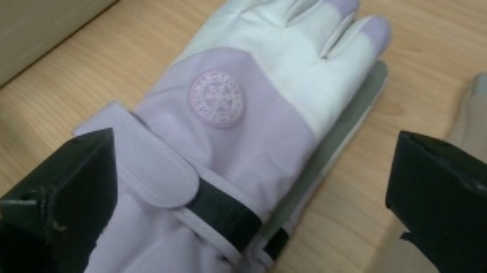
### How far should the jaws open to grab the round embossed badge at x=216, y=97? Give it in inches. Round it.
That'd be about 1 inch.

